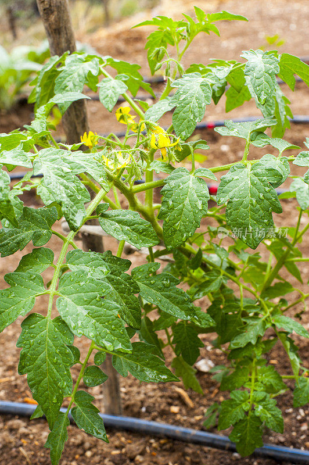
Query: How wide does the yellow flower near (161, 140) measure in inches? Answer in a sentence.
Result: A grasp on the yellow flower near (161, 140) requires a jaw opening of about 1.0 in.
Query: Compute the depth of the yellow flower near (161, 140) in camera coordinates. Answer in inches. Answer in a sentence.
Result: Seen from the camera, the yellow flower near (161, 140) lies at a depth of 20.4 in.
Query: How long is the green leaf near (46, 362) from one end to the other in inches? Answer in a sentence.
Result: The maximum extent of the green leaf near (46, 362) is roughly 3.0 in.
